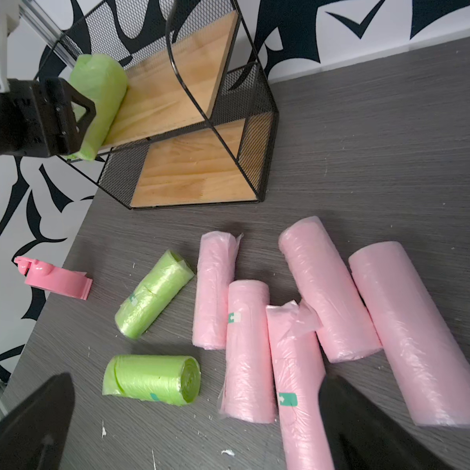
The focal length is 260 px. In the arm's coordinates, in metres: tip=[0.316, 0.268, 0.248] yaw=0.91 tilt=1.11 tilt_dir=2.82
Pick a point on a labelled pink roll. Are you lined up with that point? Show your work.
Labelled pink roll: at (297, 379)
Where the gripper would land if lowered straight down: (331, 401)
Offset right in the image ≈ -0.017 m
Offset up in the image ≈ 0.016 m
Image right, in the arm's axes = (cos(yaw), sin(yaw)) = (cos(0.91), sin(0.91)) = (0.614, 0.790)
Image up, in the arm's axes = (-sin(yaw), cos(yaw)) = (-0.790, 0.614)
Move = offset right · image right + offset up · image up = -0.017 · (0.614, 0.790) + 0.016 · (-0.790, 0.614) = (-0.023, -0.004) m
New position = tip + move = (0.316, 0.268) + (-0.023, -0.004) = (0.293, 0.264) m
Distance to move = √((-0.023)² + (-0.004)²) = 0.023 m
Lined up (within 0.02 m)? 0.023 ≥ 0.02, so no
